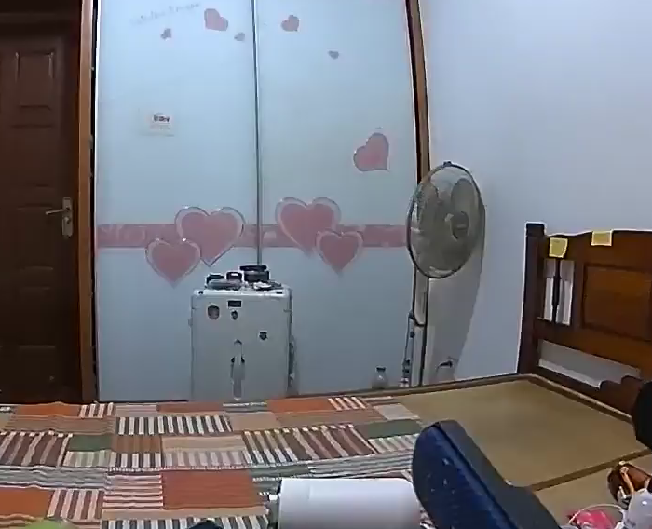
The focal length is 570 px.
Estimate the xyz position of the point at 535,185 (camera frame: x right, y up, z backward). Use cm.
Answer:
(75.1, 26.7, -192.2)

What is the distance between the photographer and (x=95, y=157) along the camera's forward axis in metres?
2.158

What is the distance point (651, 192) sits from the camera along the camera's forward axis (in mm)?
1402

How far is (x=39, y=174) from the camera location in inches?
101.22

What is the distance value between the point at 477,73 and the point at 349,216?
834 millimetres

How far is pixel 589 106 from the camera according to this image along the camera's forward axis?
1.617 meters

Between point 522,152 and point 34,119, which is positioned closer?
point 522,152

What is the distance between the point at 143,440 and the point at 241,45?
1.743m

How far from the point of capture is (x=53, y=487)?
0.930 metres

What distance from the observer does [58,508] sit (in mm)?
857

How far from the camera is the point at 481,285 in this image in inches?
89.02

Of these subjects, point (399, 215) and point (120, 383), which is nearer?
point (120, 383)

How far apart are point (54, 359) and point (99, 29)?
163.6 centimetres

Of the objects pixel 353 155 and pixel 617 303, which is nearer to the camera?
pixel 617 303

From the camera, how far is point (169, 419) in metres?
1.387

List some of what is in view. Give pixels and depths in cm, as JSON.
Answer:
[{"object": "patchwork-covered bed", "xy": [175, 453], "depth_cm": 117.8}]

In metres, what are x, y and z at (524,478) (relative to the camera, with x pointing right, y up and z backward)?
(0.435, -0.430, -1.087)

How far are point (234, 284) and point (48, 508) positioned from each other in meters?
1.288
